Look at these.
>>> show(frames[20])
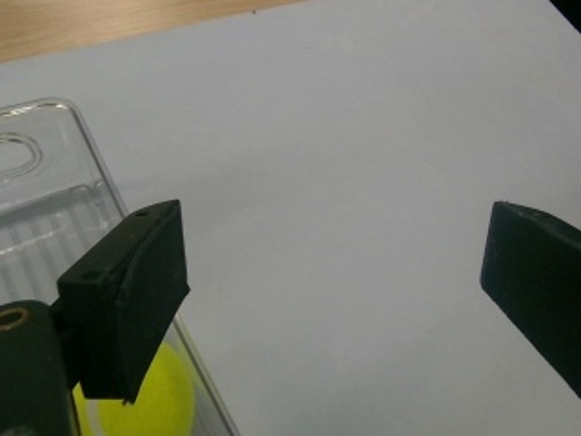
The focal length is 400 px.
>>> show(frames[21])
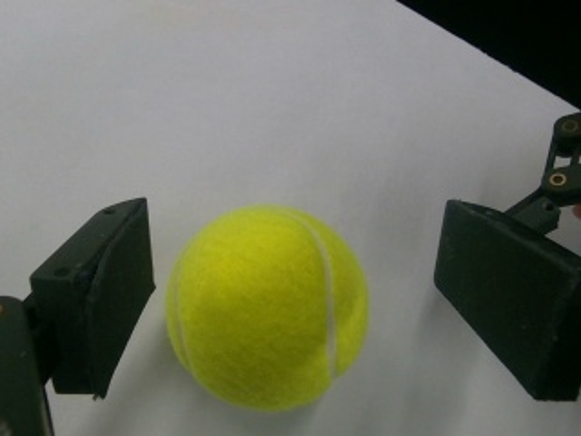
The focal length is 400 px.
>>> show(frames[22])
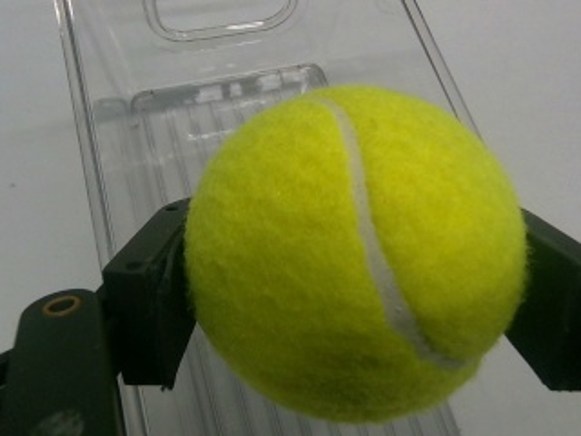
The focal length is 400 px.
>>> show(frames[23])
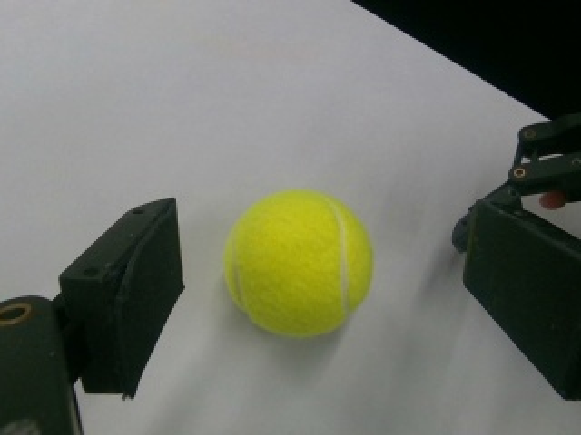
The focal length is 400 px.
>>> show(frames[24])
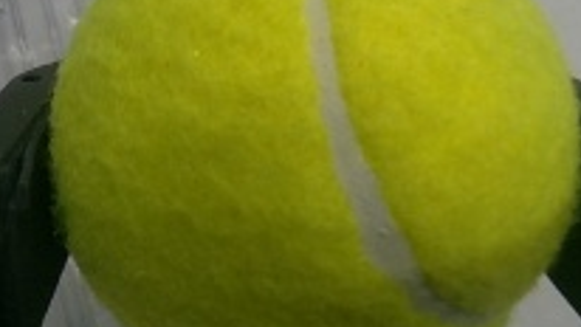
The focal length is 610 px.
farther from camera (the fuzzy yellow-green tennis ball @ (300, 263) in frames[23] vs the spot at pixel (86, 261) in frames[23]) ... The fuzzy yellow-green tennis ball @ (300, 263) in frames[23]
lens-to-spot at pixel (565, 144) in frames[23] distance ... 0.200m
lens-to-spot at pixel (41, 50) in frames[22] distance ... 0.190m
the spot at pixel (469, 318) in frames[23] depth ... 0.236m
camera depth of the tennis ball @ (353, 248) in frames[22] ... 0.060m
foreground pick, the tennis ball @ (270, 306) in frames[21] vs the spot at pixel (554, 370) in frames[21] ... The spot at pixel (554, 370) in frames[21]
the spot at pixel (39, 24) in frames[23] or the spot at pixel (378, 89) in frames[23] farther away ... The spot at pixel (378, 89) in frames[23]
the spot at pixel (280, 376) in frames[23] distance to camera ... 0.189m
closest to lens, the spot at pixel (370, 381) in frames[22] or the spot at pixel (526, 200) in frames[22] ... The spot at pixel (370, 381) in frames[22]
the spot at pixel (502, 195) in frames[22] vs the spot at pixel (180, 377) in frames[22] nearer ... The spot at pixel (502, 195) in frames[22]
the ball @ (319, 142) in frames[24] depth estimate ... 0.061m
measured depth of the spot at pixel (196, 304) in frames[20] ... 0.232m
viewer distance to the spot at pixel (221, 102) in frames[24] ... 0.061m
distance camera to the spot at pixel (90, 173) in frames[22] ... 0.171m
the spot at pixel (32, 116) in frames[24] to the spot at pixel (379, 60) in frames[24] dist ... 0.048m
